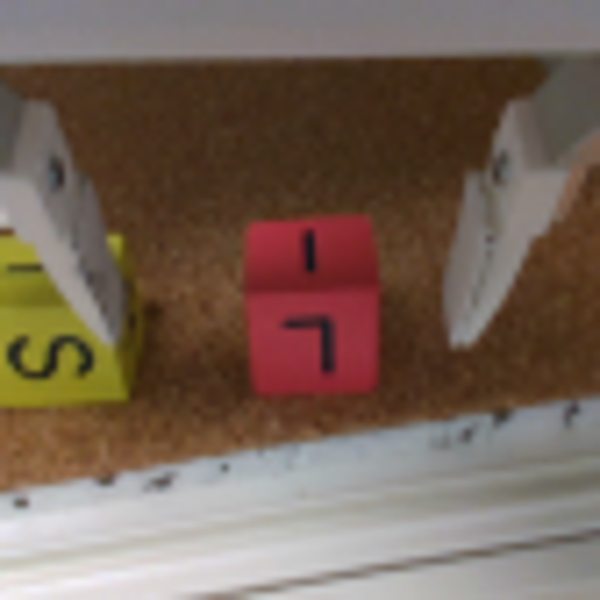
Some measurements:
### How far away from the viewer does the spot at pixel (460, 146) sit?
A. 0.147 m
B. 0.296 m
B.

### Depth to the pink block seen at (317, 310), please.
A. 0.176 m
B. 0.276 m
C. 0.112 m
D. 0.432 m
A.

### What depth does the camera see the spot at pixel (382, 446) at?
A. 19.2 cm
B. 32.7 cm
A.

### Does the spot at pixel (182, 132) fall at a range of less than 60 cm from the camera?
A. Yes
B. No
A.

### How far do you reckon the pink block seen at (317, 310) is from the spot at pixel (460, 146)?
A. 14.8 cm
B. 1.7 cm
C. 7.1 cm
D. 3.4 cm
A.

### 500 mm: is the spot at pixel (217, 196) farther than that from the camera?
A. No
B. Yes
A.

